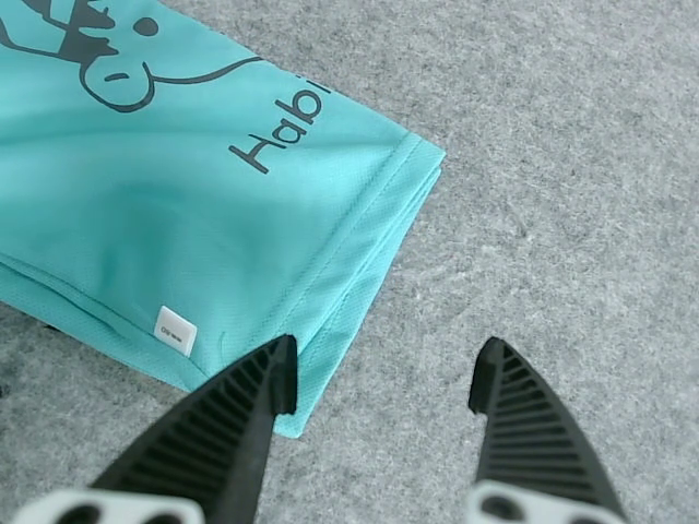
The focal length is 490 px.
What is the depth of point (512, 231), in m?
0.240
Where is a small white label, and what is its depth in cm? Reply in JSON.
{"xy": [176, 331], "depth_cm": 18.6}
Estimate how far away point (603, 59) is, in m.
0.277
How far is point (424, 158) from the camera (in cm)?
21.5
